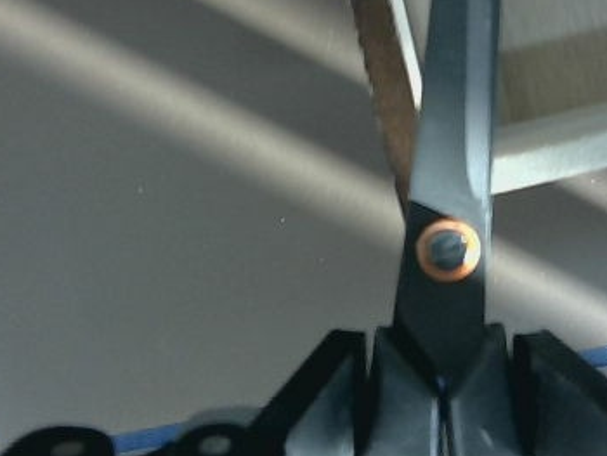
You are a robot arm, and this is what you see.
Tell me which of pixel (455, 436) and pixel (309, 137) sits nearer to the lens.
Between pixel (455, 436) and pixel (309, 137), the lens is nearest to pixel (455, 436).
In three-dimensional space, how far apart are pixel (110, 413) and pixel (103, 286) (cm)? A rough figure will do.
The estimated distance from pixel (103, 286) to pixel (110, 413) is 6 cm.
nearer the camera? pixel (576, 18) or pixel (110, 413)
Between pixel (576, 18) and pixel (110, 413), the lens is nearest to pixel (576, 18).
